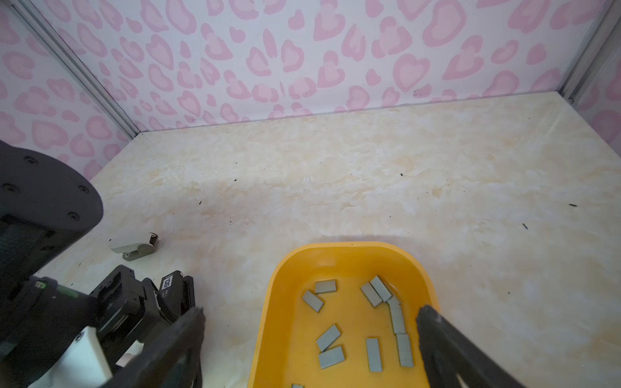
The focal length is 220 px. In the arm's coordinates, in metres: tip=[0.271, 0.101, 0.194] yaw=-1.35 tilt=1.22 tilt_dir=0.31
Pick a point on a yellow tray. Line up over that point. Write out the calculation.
Yellow tray: pixel (285, 362)
Where the gripper would land: (349, 370)
Offset right in the picture ≈ -0.068 m
Offset up in the picture ≈ 0.008 m
Picture right, in the arm's axes = (cos(yaw), sin(yaw)) = (cos(-1.35), sin(-1.35)) = (0.219, -0.976)
Picture up, in the arm's axes = (-sin(yaw), cos(yaw)) = (0.976, 0.219)
Move = offset right · picture right + offset up · picture up = -0.068 · (0.219, -0.976) + 0.008 · (0.976, 0.219) = (-0.007, 0.068) m
Target = tip + move = (0.271, 0.101) + (-0.007, 0.068) = (0.264, 0.169) m
Distance to move = √((-0.007)² + 0.068²) = 0.068 m
Lined up to begin with (within 0.02 m)? 0.068 ≥ 0.02, so no
